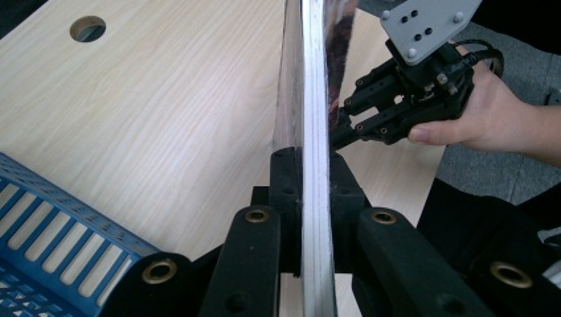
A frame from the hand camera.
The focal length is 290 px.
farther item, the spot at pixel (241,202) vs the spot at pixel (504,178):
the spot at pixel (504,178)
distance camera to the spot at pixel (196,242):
31.6cm
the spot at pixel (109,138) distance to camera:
35.3cm
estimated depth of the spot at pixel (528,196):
101.7cm
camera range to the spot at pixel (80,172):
33.7cm
